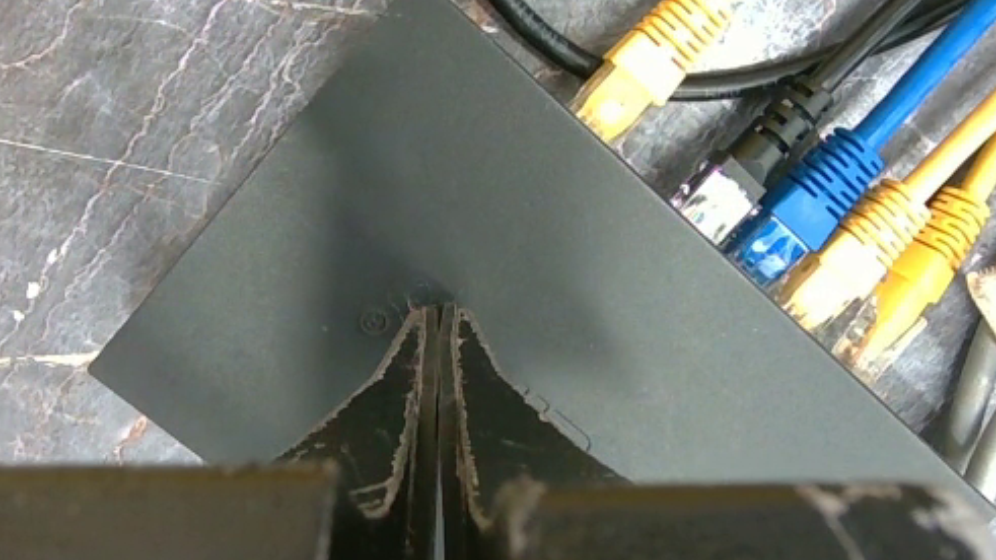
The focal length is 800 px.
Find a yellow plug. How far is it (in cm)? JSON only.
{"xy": [648, 63], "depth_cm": 14.7}
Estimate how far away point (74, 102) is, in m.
0.167
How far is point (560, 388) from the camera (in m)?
0.156
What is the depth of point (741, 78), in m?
0.160
